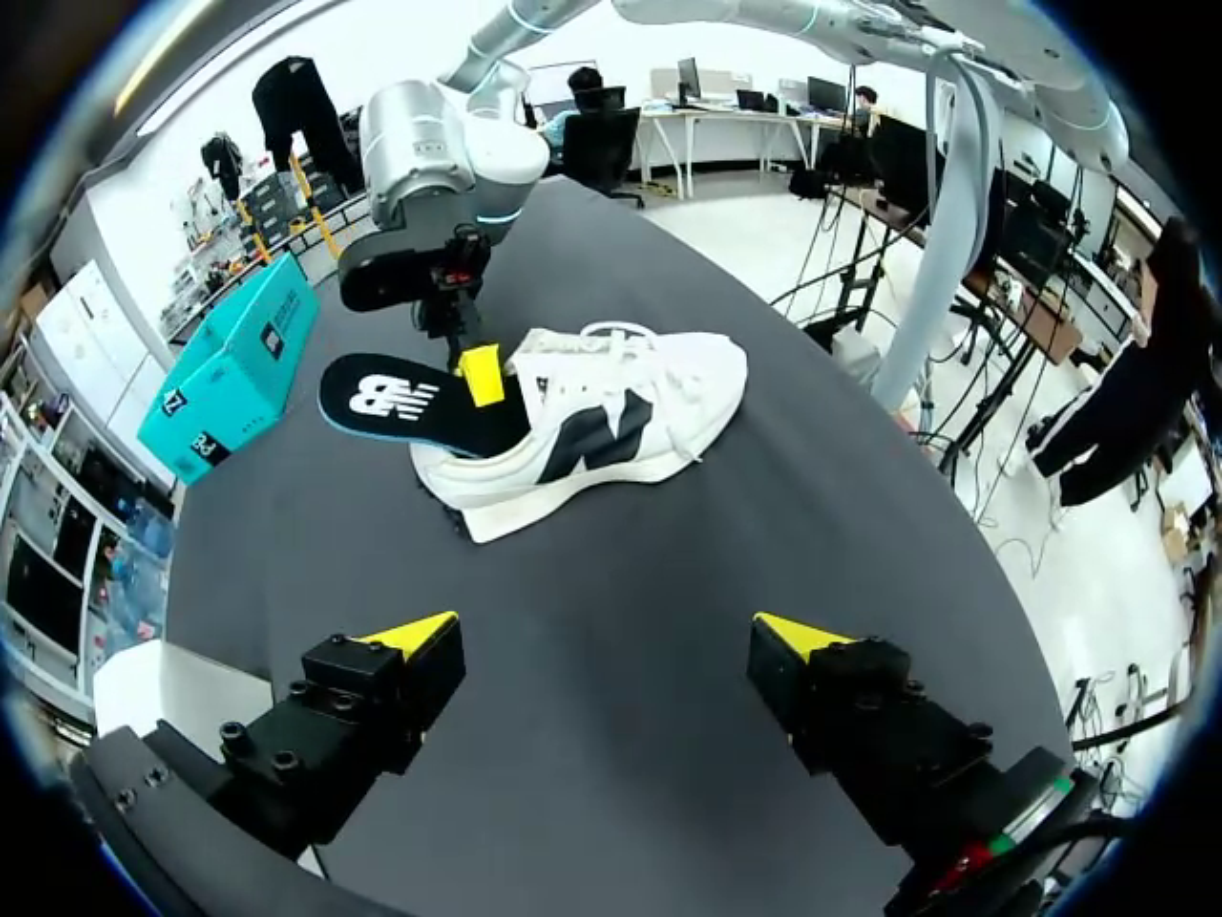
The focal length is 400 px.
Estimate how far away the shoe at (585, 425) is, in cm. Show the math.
True size ≈ 12.4 cm
Edge pixels: (553, 333), (605, 483)
Apparent size = √((605 − 553)² + (483 − 333)²) = 159 px
Distance from the camera = focal length × true size ÷ apparent size = 400 × 12.4 ÷ 159 = 31.2 cm
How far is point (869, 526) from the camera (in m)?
0.280
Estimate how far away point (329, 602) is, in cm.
29.3
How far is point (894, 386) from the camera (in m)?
0.720
